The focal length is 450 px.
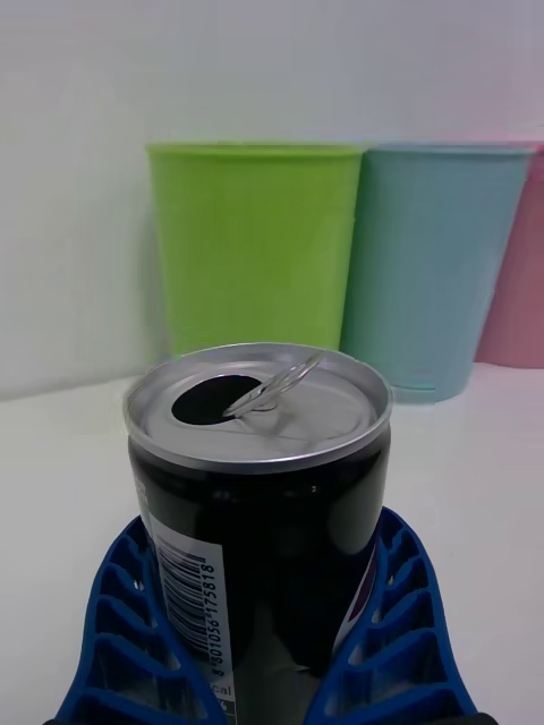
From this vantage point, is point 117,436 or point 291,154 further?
point 117,436

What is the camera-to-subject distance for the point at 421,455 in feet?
1.172

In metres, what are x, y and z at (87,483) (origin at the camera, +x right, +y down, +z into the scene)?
(-0.134, 0.087, 0.326)

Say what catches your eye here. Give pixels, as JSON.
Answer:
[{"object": "aluminum can", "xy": [257, 500]}]

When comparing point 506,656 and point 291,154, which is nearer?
point 506,656

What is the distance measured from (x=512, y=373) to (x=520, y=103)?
0.318m

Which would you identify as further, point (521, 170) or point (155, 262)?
point (155, 262)

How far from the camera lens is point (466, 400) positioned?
430mm

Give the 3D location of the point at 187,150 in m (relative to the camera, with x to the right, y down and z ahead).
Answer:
(-0.051, -0.134, 0.275)

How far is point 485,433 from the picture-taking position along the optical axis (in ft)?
1.261

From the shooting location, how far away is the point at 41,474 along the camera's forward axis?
0.334m

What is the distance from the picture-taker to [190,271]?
1.035ft

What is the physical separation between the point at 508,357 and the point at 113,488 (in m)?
0.425

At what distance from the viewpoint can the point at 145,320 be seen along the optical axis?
0.442 m

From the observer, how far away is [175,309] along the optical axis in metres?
0.348

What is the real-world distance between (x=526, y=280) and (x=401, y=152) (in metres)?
0.216

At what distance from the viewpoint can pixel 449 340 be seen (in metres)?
0.399

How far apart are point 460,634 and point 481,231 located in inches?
11.22
